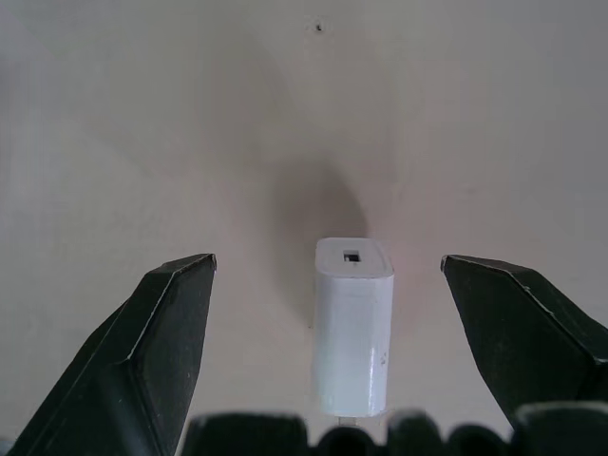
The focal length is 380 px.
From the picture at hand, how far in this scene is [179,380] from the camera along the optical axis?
75 millimetres

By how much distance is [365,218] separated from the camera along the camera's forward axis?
139mm

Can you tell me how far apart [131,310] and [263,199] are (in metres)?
0.078

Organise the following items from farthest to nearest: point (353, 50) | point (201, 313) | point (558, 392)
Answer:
point (353, 50)
point (201, 313)
point (558, 392)

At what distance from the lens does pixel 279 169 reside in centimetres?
13.7

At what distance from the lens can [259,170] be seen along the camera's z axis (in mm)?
137

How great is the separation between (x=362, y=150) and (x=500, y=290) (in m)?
0.071

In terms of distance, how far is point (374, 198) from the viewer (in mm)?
137

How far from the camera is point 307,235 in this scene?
0.464 ft

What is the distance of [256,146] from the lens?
13.5 centimetres

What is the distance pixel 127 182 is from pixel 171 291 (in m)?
0.085

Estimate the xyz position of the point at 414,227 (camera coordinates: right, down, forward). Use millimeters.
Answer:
(42, 0, 138)

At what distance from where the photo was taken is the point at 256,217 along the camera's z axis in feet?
0.463

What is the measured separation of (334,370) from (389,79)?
0.318 ft

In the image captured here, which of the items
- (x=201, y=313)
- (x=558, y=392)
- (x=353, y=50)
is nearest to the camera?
(x=558, y=392)

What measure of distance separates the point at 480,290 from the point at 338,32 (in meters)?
0.094

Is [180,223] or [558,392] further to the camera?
[180,223]

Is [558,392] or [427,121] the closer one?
[558,392]

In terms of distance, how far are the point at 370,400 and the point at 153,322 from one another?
0.075 meters

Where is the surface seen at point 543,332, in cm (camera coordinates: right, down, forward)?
(4.4, 1.9, 6.7)

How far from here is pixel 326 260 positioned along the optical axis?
0.117m

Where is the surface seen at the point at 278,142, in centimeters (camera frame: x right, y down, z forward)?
(-0.7, -3.0, 13.5)

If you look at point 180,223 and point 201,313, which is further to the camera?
point 180,223
